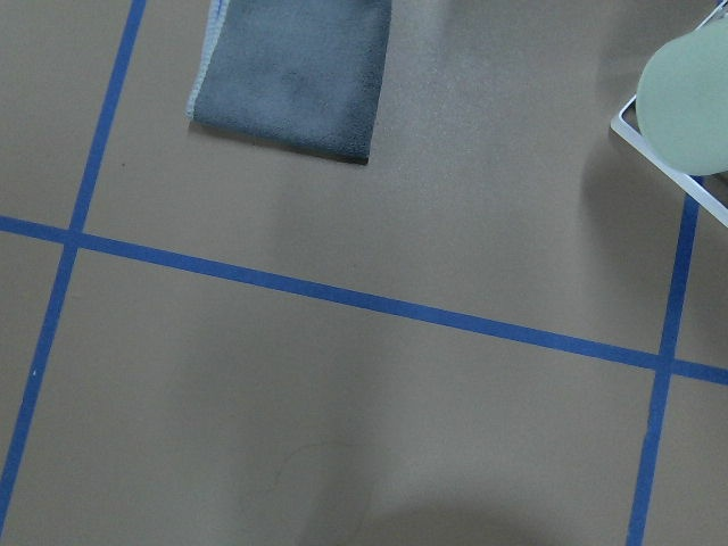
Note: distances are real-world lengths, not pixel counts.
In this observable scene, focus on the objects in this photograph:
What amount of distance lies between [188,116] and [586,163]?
0.265 m

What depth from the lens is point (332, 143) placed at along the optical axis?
0.345m

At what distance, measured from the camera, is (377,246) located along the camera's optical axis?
0.348 meters

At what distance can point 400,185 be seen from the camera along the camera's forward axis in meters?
0.351

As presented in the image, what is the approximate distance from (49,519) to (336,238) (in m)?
0.261

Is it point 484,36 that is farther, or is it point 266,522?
point 484,36

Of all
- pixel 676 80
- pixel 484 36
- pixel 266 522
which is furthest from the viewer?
pixel 484 36

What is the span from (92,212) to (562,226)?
1.031 feet

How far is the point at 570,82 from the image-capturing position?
0.353 meters

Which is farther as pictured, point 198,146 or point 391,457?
point 198,146

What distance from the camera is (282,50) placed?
35.1cm

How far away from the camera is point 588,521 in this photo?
328mm

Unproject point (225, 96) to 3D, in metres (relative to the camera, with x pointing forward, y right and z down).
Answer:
(0.347, -0.092, -0.116)

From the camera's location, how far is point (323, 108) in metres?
0.347

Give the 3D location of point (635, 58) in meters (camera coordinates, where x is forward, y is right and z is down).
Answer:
(0.353, 0.181, -0.143)

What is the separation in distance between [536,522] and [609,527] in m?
0.045

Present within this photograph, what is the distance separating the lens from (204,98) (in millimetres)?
346

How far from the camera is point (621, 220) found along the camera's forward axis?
34.4cm

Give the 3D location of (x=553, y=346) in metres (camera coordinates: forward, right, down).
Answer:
(0.339, 0.121, 0.048)

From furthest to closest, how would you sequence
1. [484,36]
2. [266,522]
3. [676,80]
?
[484,36] > [266,522] > [676,80]

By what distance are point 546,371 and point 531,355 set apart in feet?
0.045

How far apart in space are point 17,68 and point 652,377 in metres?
0.477

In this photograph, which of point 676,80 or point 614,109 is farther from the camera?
point 614,109
